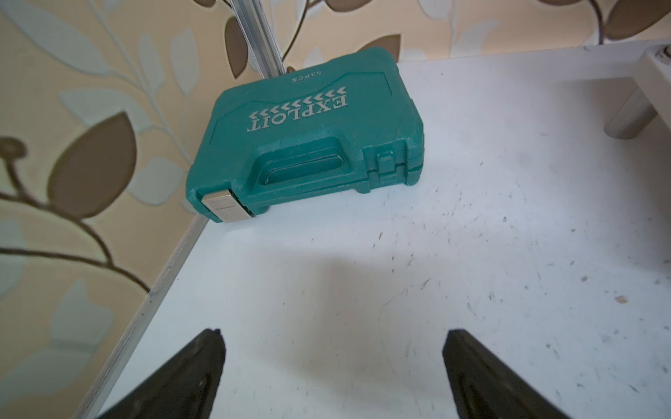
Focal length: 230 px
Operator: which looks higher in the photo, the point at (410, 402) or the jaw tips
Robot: In the photo, the jaw tips appear higher than the point at (410, 402).
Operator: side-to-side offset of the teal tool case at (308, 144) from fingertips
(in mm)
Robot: Roughly 26 mm left for the teal tool case at (308, 144).
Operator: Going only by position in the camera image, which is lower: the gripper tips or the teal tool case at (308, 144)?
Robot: In the camera image, the gripper tips appear lower than the teal tool case at (308, 144).
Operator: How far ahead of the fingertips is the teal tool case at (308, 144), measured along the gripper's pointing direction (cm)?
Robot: 17.8 cm along the approach axis.
